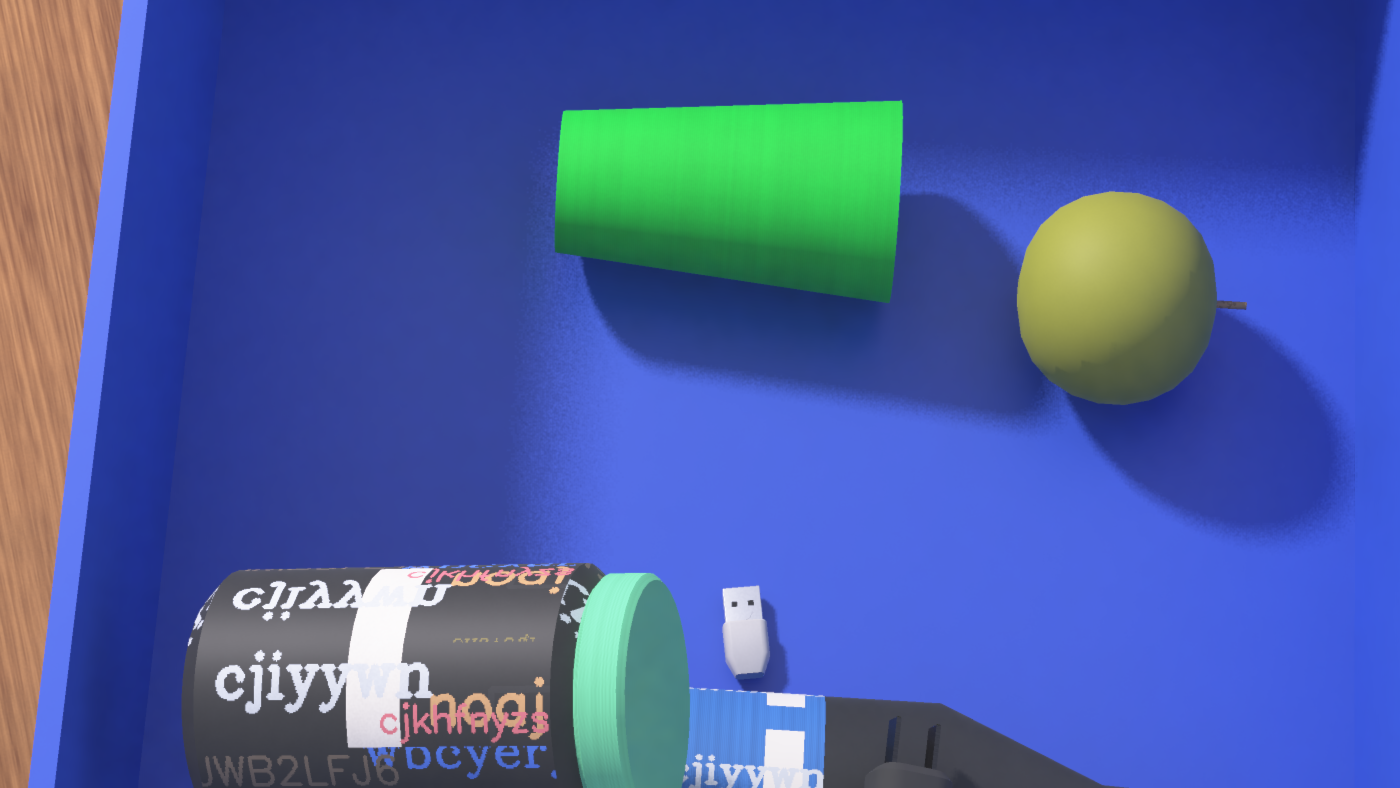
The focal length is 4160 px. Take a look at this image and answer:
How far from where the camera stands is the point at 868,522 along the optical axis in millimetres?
1355

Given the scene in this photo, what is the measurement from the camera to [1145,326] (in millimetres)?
1316

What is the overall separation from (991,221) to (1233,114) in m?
0.092

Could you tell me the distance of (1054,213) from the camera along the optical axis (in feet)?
4.421

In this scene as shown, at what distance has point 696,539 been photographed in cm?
135.2

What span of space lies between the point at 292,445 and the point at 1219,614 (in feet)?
1.005

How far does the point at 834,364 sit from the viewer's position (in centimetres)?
137.5

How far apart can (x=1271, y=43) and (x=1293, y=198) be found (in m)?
0.058

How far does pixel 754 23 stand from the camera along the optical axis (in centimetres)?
142.0

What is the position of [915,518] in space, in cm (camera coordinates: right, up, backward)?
(7.0, -4.1, -135.6)

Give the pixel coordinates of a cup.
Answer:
(738, 192)

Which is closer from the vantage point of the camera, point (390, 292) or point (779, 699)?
point (779, 699)

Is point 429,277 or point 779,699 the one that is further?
point 429,277

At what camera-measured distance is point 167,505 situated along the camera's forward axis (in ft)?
4.425

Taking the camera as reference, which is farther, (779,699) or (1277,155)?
(1277,155)

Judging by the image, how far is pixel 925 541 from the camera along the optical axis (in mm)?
1353

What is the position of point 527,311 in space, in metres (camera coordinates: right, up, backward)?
(-0.057, 0.027, -1.380)

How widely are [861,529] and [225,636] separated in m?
0.257
